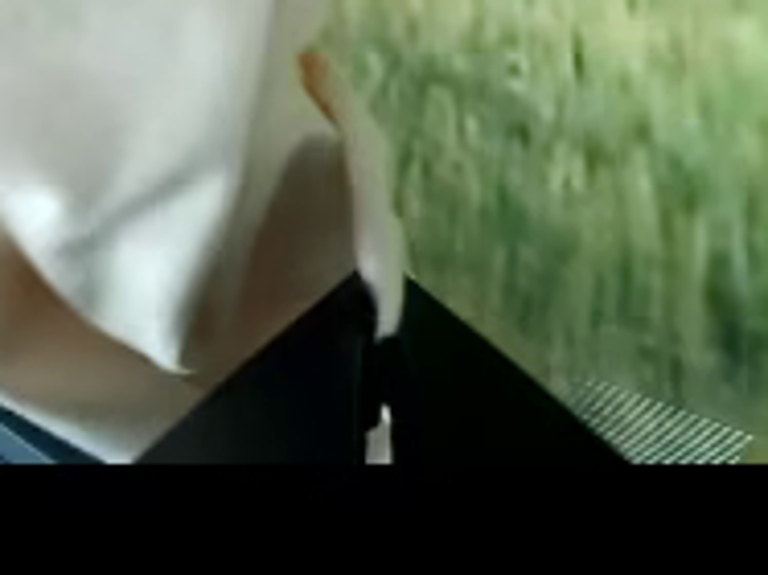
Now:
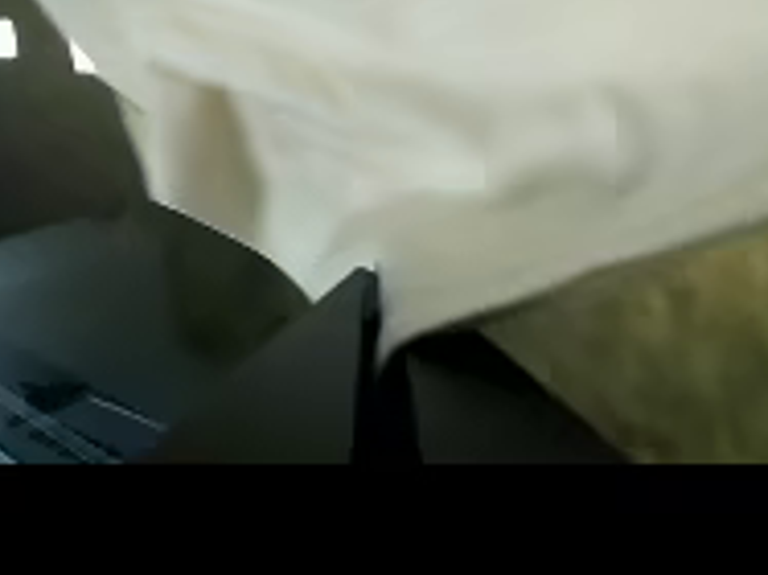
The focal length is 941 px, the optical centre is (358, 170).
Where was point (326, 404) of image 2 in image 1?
on the gripper
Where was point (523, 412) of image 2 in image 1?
on the gripper
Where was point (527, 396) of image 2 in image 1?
on the gripper
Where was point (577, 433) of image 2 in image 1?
on the gripper
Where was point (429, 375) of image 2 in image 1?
on the gripper
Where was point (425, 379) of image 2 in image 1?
on the gripper
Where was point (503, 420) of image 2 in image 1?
on the gripper
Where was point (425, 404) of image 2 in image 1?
on the gripper
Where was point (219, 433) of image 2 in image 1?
on the gripper
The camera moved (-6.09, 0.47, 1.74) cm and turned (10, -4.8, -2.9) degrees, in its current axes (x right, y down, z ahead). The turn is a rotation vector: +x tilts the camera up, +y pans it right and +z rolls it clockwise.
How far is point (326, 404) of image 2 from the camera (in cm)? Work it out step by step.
Match in image 1: it moves with the camera, so can't triangulate
Estimated depth ~ 13.2 cm
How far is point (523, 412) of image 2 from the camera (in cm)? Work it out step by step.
Match in image 1: it moves with the camera, so can't triangulate
Estimated depth ~ 13.1 cm
